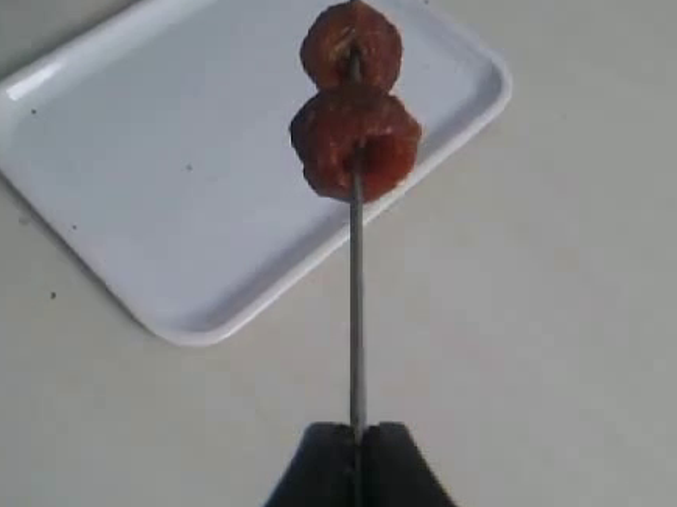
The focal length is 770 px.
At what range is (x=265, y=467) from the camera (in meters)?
0.345

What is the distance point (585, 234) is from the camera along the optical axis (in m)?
0.418

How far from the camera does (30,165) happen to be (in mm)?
409

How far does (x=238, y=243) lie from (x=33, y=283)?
101 millimetres

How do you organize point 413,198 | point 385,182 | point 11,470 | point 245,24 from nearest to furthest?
point 385,182 < point 11,470 < point 413,198 < point 245,24

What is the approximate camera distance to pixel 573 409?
0.370 m

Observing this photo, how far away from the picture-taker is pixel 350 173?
133 mm

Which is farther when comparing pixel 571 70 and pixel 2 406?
pixel 571 70

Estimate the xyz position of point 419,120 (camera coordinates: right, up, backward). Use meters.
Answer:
(0.047, 0.077, -0.445)

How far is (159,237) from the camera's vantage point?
0.396 meters

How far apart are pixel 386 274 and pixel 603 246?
0.397 feet

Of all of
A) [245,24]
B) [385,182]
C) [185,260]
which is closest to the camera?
[385,182]

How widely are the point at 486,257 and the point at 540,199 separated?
0.167 ft

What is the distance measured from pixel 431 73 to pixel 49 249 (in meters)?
0.239

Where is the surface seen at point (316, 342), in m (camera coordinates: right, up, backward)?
(-0.011, -0.044, -0.376)

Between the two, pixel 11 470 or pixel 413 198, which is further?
pixel 413 198

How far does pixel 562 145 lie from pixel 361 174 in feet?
1.120

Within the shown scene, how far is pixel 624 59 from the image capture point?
18.97 inches

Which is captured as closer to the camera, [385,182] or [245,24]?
[385,182]

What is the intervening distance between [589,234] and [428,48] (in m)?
0.150

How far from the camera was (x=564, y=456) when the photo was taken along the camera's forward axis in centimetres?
35.9

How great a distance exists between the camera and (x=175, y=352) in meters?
0.368

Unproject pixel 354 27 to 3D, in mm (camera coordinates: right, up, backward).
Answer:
(3, 43, -147)
